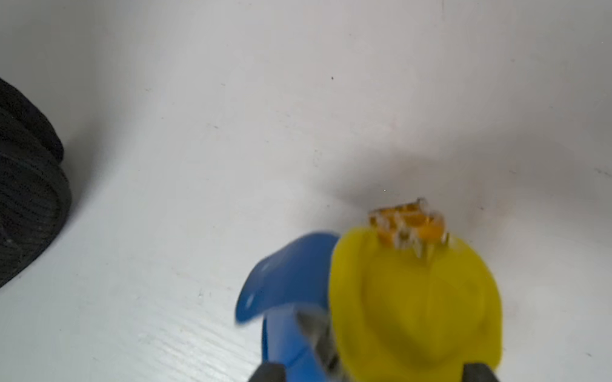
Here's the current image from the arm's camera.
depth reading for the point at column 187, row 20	20.1 centimeters
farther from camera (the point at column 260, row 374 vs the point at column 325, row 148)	the point at column 325, row 148
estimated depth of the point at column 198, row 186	20.2 centimeters
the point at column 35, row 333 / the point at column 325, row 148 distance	17.0 centimeters
